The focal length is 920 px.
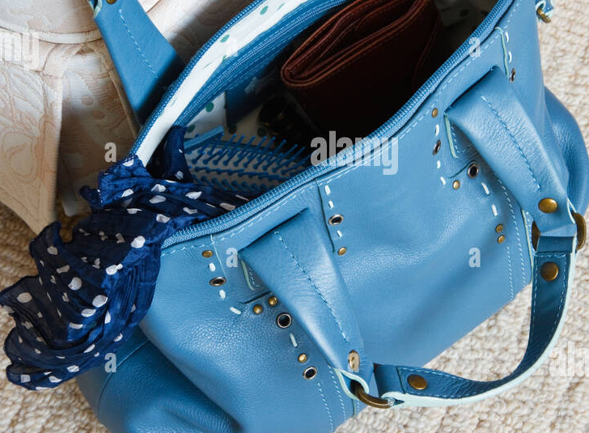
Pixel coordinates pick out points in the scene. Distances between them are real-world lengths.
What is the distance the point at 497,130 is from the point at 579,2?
0.36m

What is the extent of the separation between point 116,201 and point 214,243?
0.23 feet

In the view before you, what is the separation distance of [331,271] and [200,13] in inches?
8.8

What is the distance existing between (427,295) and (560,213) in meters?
0.11

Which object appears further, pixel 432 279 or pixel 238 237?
pixel 432 279

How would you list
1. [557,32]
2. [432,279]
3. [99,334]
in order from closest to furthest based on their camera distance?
[99,334] < [432,279] < [557,32]

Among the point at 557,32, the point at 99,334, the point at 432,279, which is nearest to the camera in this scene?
the point at 99,334

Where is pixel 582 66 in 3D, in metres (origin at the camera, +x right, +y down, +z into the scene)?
(0.27, -0.14, 0.86)

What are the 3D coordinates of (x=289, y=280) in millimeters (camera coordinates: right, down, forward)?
(-3, 38, 553)

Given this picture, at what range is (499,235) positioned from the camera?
2.20 feet

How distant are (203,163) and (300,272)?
0.45 feet

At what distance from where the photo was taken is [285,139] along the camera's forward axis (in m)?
0.69

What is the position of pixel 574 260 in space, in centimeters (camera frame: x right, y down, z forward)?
(19, 3, 62)

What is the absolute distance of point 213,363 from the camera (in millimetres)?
603

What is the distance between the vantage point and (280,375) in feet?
2.03

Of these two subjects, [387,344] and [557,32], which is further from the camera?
[557,32]

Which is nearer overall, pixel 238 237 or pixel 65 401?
pixel 238 237

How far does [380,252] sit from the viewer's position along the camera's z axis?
61cm

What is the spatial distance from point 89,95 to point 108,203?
98mm

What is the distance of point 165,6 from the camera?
2.06ft

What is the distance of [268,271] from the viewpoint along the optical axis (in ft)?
1.81

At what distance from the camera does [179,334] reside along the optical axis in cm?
59

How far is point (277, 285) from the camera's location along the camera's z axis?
0.55m
